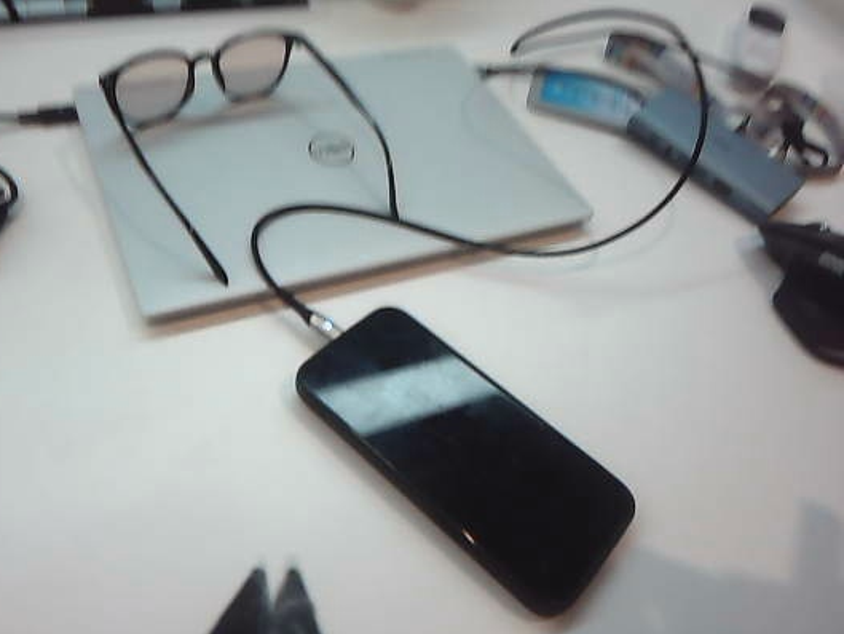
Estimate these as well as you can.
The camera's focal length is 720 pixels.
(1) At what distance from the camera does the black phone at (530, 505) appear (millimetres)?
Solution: about 335 mm
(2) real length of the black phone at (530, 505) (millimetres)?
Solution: about 163 mm
